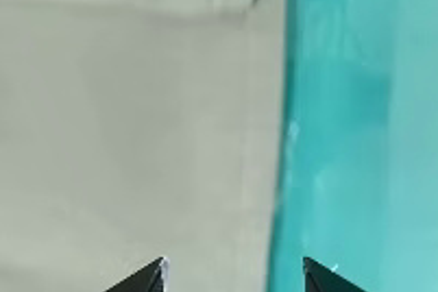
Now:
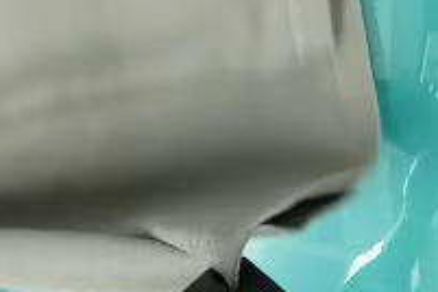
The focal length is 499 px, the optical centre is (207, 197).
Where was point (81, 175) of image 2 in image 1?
out of view
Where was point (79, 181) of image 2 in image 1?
out of view
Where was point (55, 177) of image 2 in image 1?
out of view
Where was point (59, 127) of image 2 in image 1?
out of view
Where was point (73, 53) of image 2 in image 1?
out of view
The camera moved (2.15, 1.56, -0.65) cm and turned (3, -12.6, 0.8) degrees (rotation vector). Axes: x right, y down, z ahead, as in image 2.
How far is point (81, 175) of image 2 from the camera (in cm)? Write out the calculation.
Same point in image 1: out of view, so can't triangulate
Depth ≈ 32.6 cm
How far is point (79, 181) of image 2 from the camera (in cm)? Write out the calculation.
Same point in image 1: out of view, so can't triangulate
Depth ≈ 32.8 cm
